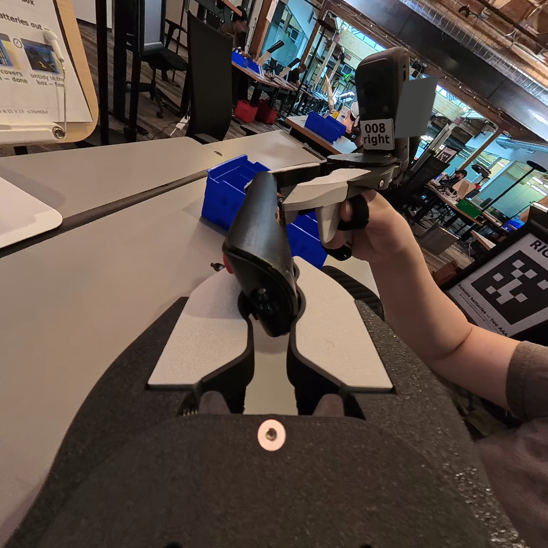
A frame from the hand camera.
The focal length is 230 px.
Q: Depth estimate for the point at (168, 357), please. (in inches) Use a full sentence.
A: The estimated depth of the point at (168, 357) from the camera is 3 in.
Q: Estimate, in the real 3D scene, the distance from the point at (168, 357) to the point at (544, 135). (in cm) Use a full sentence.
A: The estimated distance from the point at (544, 135) to the point at (168, 357) is 721 cm.
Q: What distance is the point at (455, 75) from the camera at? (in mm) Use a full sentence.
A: Seen from the camera, the point at (455, 75) lies at a depth of 4328 mm.
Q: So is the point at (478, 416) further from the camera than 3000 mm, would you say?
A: No.
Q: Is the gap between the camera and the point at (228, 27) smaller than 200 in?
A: Yes.
